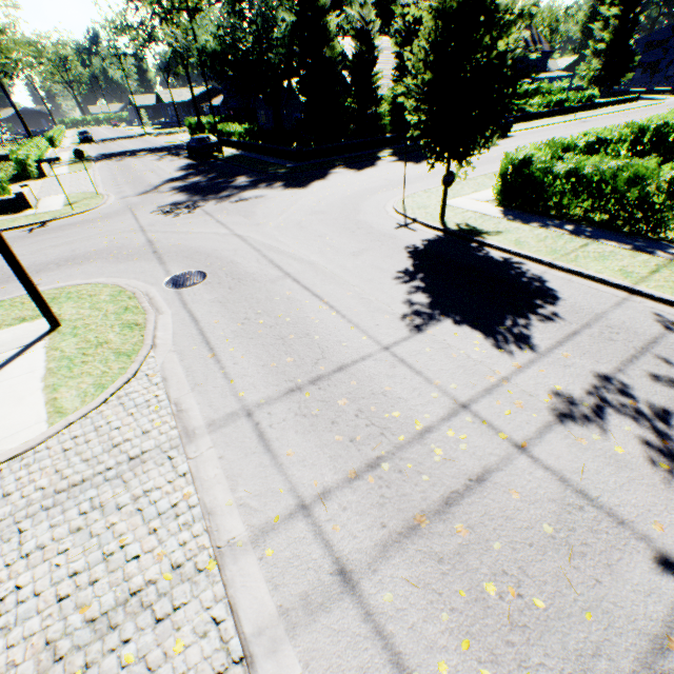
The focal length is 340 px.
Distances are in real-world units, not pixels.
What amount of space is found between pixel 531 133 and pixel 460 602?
3523 centimetres

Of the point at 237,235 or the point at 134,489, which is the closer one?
the point at 134,489

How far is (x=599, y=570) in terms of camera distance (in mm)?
3270

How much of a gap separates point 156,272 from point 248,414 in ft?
22.6

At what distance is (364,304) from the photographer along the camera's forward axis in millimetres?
7590

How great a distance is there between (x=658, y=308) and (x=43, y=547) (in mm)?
10590

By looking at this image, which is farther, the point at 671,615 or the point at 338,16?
the point at 338,16

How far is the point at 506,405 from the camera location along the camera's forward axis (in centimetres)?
498

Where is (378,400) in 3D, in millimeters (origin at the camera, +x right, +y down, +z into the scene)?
(645, 988, 5227)

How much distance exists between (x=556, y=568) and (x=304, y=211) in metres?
13.5

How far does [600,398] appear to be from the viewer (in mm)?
4980

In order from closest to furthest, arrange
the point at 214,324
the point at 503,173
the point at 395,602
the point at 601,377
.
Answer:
the point at 395,602
the point at 601,377
the point at 214,324
the point at 503,173

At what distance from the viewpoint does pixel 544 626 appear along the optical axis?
2.96 m

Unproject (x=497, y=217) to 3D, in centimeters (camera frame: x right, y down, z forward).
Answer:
(547, -407, 1148)

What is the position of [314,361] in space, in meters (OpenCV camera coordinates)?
(-0.41, 0.45, 6.10)

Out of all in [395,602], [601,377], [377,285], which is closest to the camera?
[395,602]

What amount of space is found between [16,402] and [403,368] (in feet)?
21.5

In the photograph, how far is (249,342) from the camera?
6.71 metres

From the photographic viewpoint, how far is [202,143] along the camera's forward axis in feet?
93.2

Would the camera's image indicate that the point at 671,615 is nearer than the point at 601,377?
Yes

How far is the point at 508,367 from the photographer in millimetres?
5656

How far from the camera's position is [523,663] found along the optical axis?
2.78 m

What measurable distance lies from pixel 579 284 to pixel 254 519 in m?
8.23
